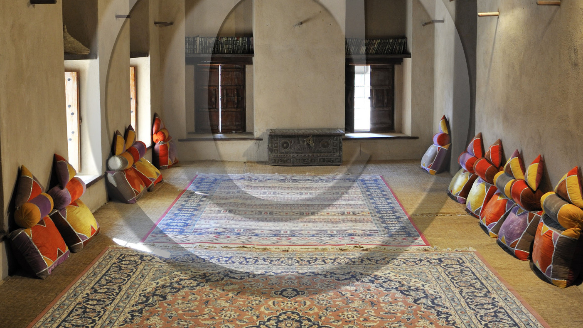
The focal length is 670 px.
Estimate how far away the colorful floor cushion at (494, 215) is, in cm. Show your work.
Opposite edges: (506, 197), (487, 234)
True size ≈ 32.9 cm
Apparent size = √((506 - 487)² + (234 - 197)²) = 42 px
Depth = focal length × true size / apparent size = 670 × 32.9 / 42 = 524.8 cm
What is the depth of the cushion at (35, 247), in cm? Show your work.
Opposite edges: (18, 227), (44, 277)
True size ≈ 37.7 cm
Apparent size = √((44 - 18)² + (277 - 227)²) = 56 px
Depth = focal length × true size / apparent size = 670 × 37.7 / 56 = 451.1 cm
